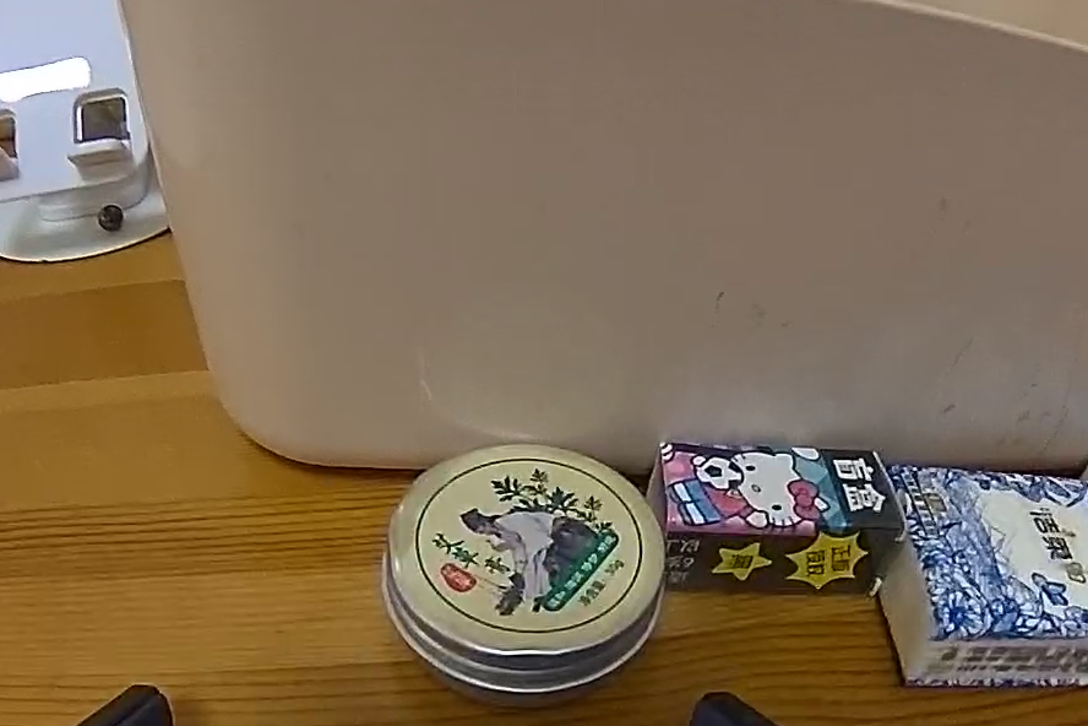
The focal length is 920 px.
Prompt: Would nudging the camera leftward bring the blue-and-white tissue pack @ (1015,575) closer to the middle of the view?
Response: no

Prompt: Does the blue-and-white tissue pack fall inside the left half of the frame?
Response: no

